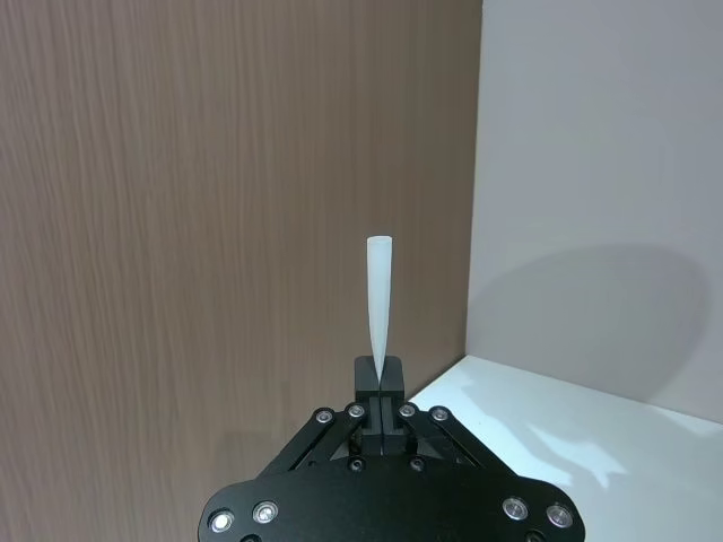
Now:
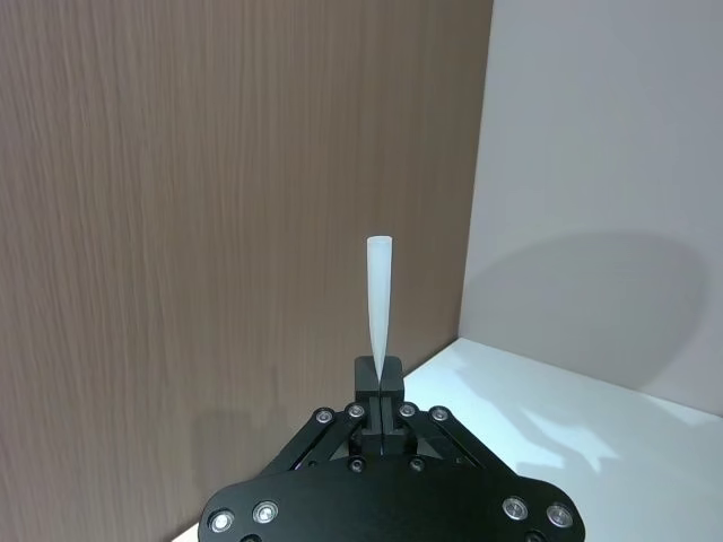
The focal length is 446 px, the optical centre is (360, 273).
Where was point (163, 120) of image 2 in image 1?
[170, 164]
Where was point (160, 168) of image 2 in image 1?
[169, 208]
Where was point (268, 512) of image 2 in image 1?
on the gripper
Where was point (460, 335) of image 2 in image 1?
[467, 353]
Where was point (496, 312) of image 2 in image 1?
[501, 328]
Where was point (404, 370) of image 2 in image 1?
[412, 386]
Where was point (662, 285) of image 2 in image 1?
[664, 297]
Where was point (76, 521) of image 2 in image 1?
out of view
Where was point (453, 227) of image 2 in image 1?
[455, 246]
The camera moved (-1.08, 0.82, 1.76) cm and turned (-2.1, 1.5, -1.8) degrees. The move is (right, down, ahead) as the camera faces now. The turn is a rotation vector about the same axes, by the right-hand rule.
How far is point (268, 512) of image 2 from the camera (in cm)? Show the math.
In image 1: it moves with the camera, so can't triangulate
Estimated depth ≈ 12.1 cm
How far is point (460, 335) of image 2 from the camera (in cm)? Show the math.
In image 1: (467, 353)
Lens distortion: small
With the camera's turn undone = (467, 353) rotated by (2.1, -1.5, 1.8) degrees = (452, 339)
Shift in x = 452 − 460 = -8 px, too small to triangulate
Estimated depth ≈ 83.1 cm
